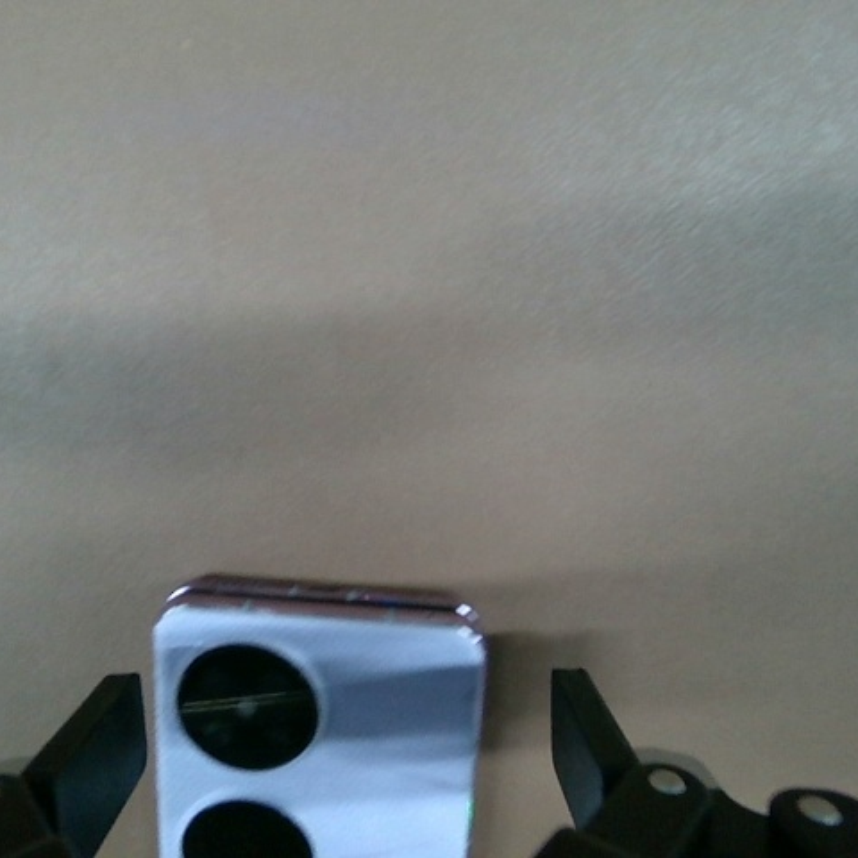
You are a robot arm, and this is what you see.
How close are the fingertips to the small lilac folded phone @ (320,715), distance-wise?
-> 1.1 cm
